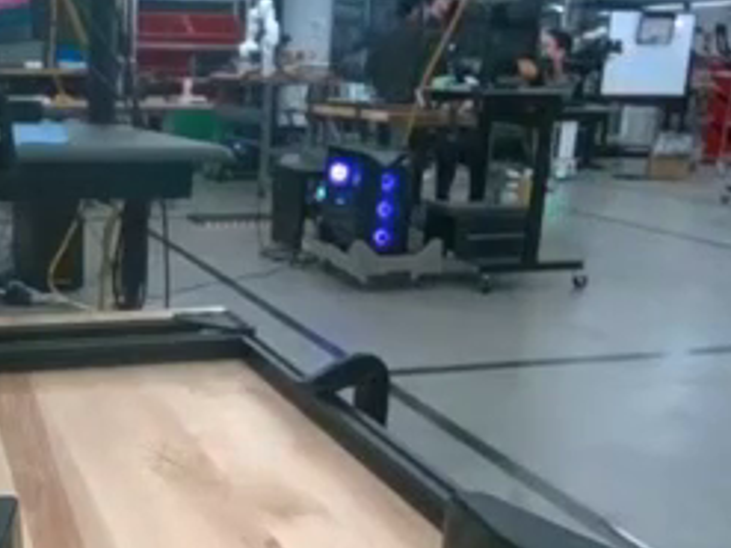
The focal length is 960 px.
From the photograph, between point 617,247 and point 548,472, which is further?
point 617,247

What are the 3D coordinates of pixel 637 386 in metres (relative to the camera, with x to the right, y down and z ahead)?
(0.963, 0.422, 3.797)

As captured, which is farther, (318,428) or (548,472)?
(548,472)

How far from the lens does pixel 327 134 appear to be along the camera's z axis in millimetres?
5542

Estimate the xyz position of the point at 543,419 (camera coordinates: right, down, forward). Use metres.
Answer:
(0.564, 0.484, 3.350)

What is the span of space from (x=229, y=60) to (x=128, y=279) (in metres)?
4.066

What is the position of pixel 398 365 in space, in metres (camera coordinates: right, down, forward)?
(0.110, 0.351, 3.755)

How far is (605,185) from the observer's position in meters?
6.639

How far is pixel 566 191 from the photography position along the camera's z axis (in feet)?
21.442

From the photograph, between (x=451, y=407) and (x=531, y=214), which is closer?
(x=451, y=407)

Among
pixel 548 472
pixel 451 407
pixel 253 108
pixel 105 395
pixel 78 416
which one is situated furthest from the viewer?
pixel 253 108

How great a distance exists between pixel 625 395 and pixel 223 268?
2231mm

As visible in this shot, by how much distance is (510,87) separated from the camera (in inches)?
198.79

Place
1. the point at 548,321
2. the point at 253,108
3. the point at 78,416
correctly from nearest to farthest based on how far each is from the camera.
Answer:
the point at 78,416 → the point at 548,321 → the point at 253,108

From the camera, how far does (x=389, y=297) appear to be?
4.776 metres

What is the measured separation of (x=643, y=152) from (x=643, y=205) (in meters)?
0.394

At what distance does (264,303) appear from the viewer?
4484 millimetres

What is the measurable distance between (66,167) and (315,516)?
710mm

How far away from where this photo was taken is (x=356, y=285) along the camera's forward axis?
4937mm

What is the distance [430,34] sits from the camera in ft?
16.859

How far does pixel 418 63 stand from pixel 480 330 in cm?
155.4

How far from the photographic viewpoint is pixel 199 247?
220.81 inches

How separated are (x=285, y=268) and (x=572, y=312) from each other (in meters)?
1.468
